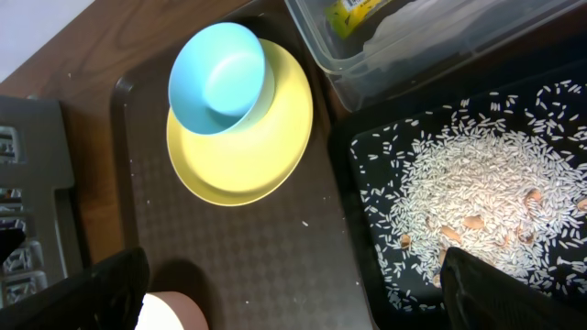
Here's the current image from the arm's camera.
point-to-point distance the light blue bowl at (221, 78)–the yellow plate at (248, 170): 11.6 cm.
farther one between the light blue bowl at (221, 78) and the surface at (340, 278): The light blue bowl at (221, 78).
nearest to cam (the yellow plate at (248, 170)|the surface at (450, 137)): The surface at (450, 137).
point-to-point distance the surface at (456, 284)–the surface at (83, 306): 9.9 cm.
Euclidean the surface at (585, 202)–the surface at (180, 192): 37.9 cm.
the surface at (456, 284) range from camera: 8.7 cm.
